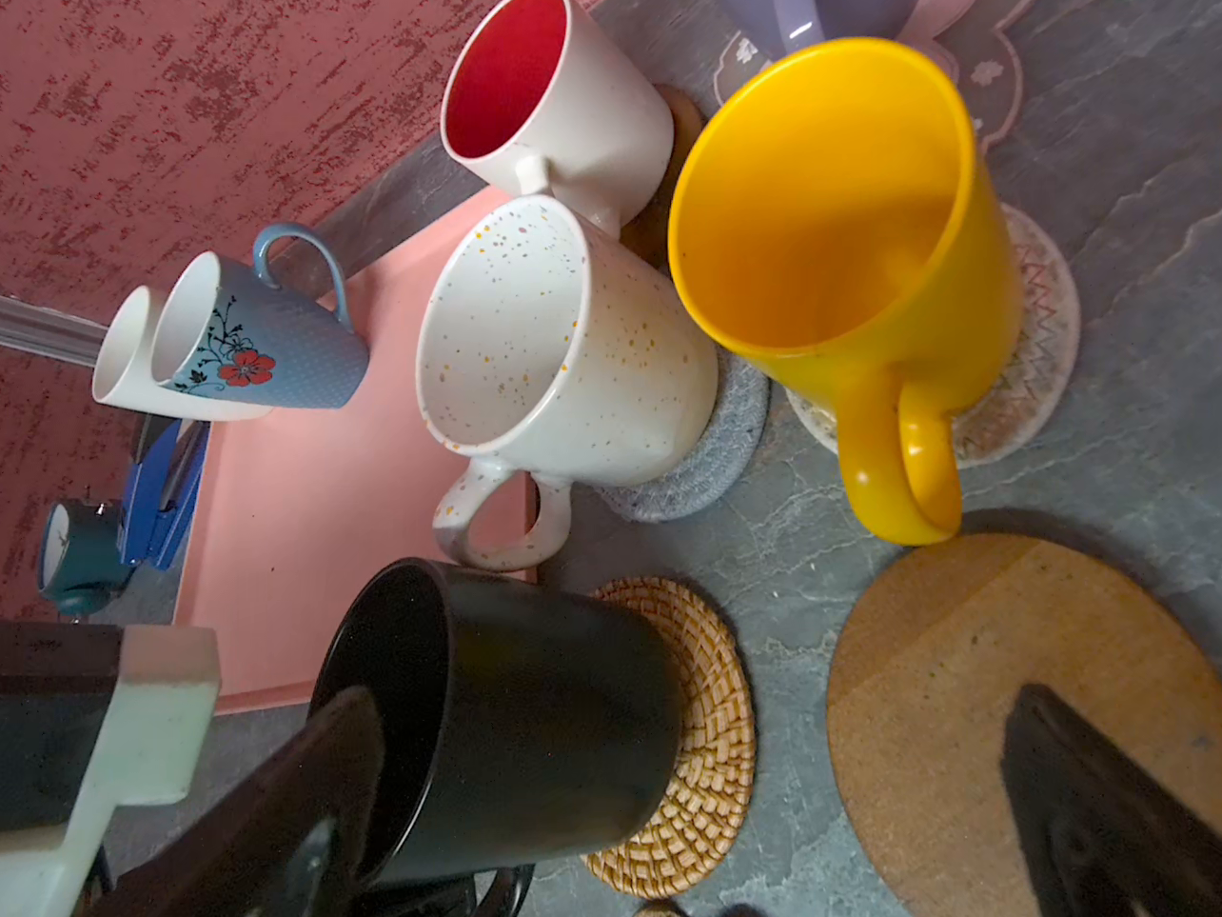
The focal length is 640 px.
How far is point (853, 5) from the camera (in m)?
0.251
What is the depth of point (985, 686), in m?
0.191
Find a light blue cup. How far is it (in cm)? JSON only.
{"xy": [246, 342], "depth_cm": 38.2}
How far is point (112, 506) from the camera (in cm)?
58.3
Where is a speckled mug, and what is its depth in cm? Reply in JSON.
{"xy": [582, 397], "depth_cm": 20.7}
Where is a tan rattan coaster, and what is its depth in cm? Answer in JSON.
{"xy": [678, 849], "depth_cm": 23.4}
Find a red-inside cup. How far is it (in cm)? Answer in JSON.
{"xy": [506, 68], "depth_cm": 31.6}
